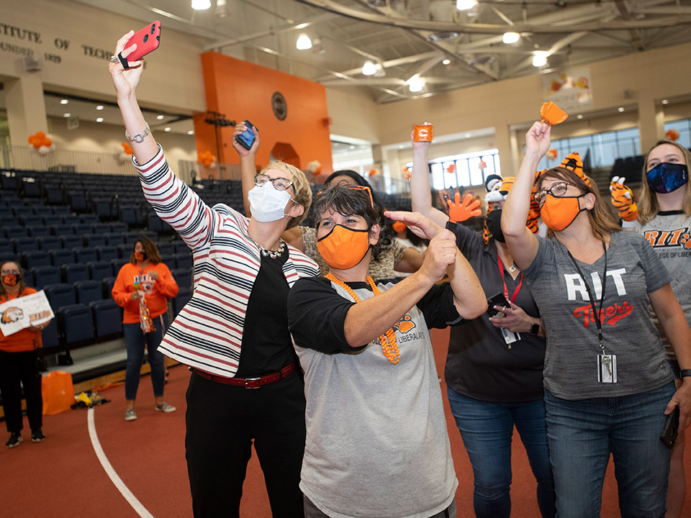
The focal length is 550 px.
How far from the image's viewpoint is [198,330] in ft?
6.39

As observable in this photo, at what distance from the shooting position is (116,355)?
7646 millimetres

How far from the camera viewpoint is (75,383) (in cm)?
654

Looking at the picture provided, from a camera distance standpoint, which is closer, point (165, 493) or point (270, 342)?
point (270, 342)

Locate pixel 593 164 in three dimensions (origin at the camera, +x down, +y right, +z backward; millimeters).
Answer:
(-4747, 12431, -27715)

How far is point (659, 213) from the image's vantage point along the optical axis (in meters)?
2.71

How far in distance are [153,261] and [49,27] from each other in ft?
47.3

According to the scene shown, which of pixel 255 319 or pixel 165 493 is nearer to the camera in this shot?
pixel 255 319

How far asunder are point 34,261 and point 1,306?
388 cm

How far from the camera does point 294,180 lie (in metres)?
2.13

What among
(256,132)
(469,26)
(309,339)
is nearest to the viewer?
(309,339)

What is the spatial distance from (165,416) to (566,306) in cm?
453

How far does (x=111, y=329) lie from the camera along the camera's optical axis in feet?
25.0

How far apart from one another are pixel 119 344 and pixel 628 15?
21185 millimetres

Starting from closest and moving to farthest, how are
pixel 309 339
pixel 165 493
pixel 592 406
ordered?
1. pixel 309 339
2. pixel 592 406
3. pixel 165 493

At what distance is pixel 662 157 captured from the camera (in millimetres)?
2645

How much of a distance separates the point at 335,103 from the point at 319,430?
2738 centimetres

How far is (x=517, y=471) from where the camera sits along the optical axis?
3.62 metres

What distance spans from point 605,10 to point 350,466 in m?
24.8

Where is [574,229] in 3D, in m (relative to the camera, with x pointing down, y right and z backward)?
(-0.11, 0.89, -2.14)

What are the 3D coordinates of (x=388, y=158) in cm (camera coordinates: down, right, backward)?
(-589, 251, -3226)

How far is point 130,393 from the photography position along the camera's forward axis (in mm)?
5429

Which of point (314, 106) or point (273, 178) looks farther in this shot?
point (314, 106)
